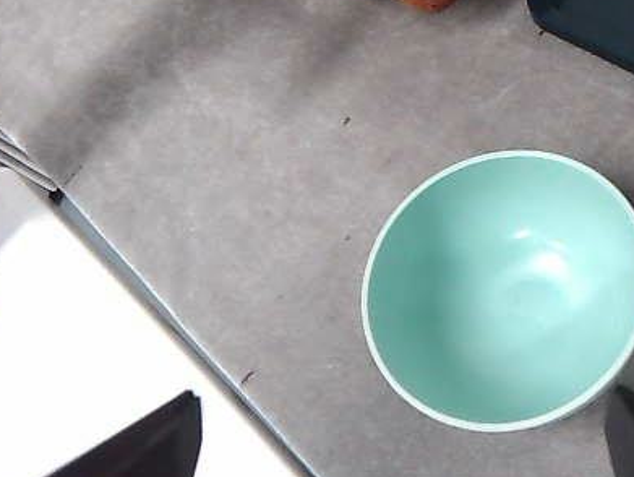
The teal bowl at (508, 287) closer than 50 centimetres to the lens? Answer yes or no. Yes
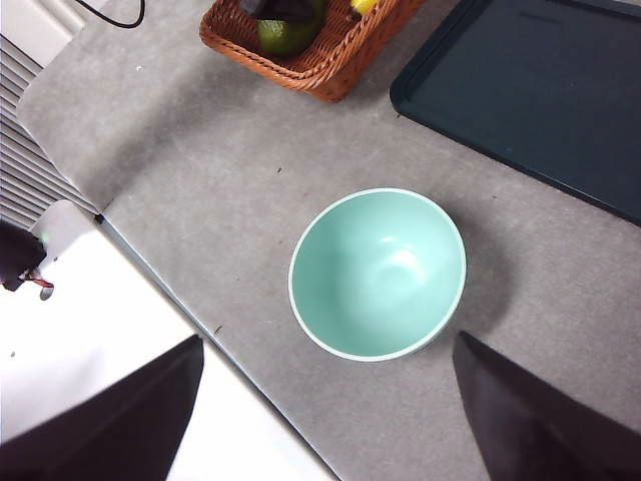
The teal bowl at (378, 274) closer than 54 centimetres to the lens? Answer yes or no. Yes
